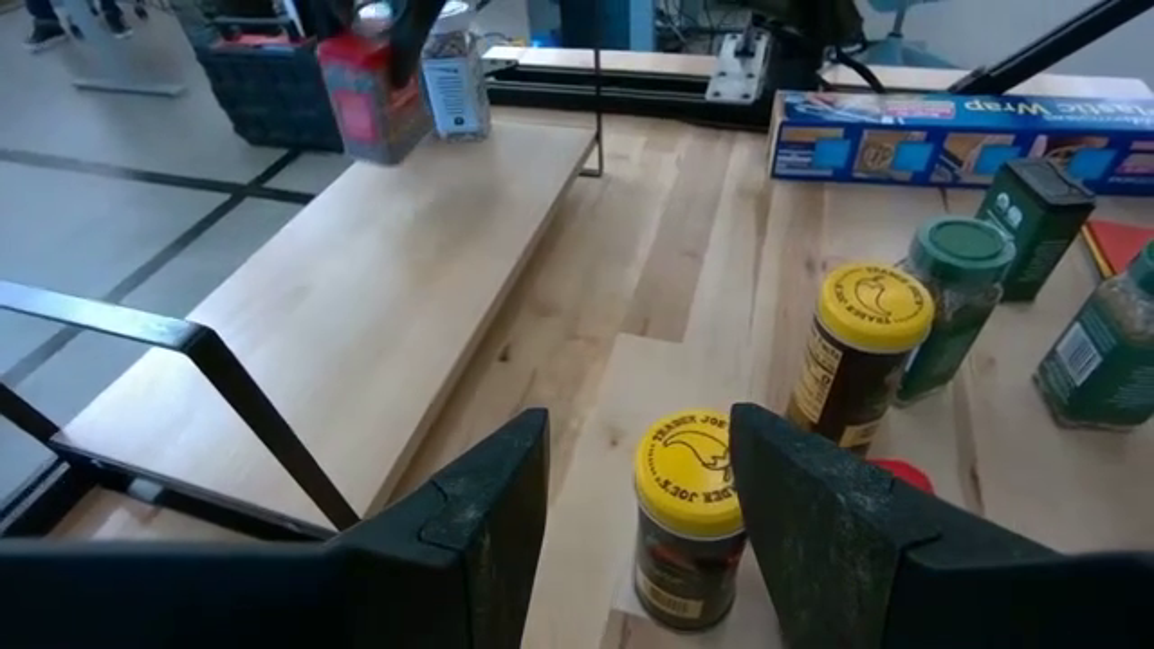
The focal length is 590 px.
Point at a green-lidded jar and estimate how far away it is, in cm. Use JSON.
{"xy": [960, 260], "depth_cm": 28.4}
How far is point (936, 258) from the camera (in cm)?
28.7
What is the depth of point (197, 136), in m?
2.815
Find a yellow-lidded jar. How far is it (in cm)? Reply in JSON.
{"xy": [875, 303], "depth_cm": 26.2}
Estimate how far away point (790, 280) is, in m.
0.443
